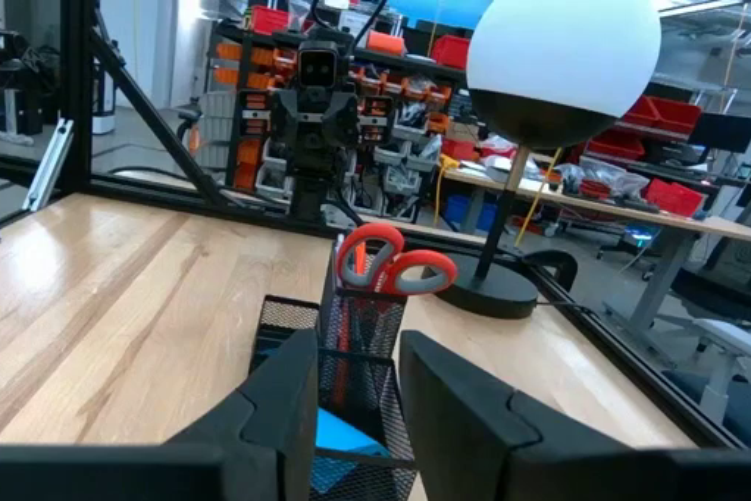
Operator: Could you estimate how far the red-handled scissors is from the fingertips of the gripper? Use mm.
Robot: roughly 221 millimeters
